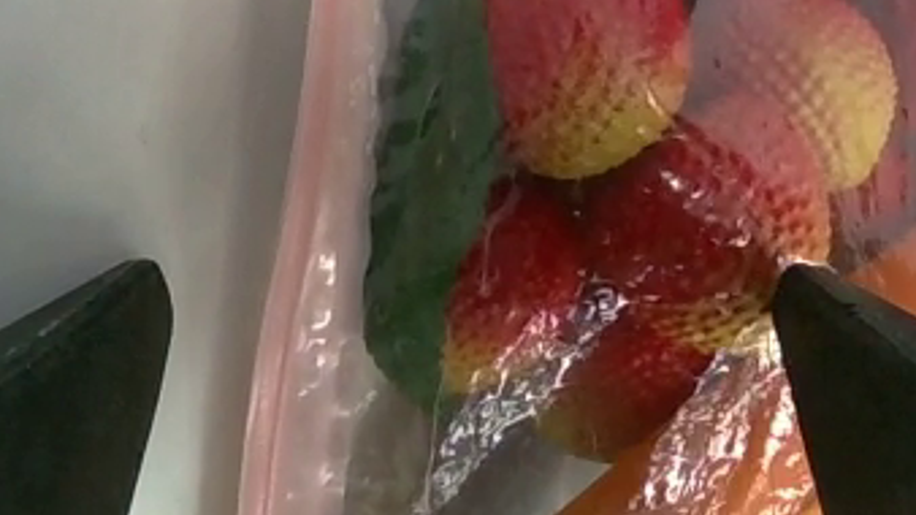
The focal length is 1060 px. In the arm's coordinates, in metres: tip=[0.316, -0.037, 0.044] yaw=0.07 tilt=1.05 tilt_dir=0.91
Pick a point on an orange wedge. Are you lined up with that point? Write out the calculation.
Orange wedge: at (705, 505)
Going straight down, the gripper lands at: (422, 283)
Error right in the picture ≈ 0.032 m
Error up in the picture ≈ -0.037 m
Picture right, in the arm's axes = (cos(yaw), sin(yaw)) = (cos(0.07), sin(0.07)) = (0.998, 0.070)
Picture up, in the arm's axes = (-sin(yaw), cos(yaw)) = (-0.070, 0.998)
Move = error right × picture right + error up × picture up = 0.032 × (0.998, 0.070) + (-0.037) × (-0.070, 0.998) = (0.035, -0.035) m
Goal = tip + move = (0.316, -0.037) + (0.035, -0.035) = (0.351, -0.072) m
Distance to move = √(0.035² + (-0.035)²) = 0.049 m
Lined up (within 0.02 m)? 0.049 ≥ 0.02, so no
